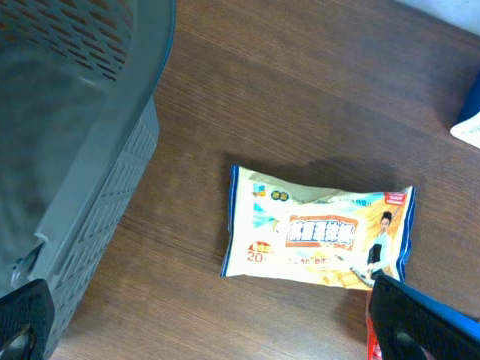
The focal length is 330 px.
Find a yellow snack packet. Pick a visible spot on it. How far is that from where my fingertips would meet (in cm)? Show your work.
Where the fingertips would meet: pixel (210, 295), depth ≈ 9.5 cm
Yellow snack packet: pixel (318, 235), depth ≈ 38.3 cm
Forward = object depth - fingertip depth = 38.3 - 9.5 = 28.8 cm
Right of the fingertips ≈ 12.4 cm
Down from the fingertips ≈ 3.1 cm
Total distance = √(forward² + right² + down²) = √(28.8² + 12.4² + 3.1²) = 31.5 cm
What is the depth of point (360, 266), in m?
0.388
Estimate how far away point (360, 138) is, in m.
0.426
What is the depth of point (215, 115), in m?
0.428
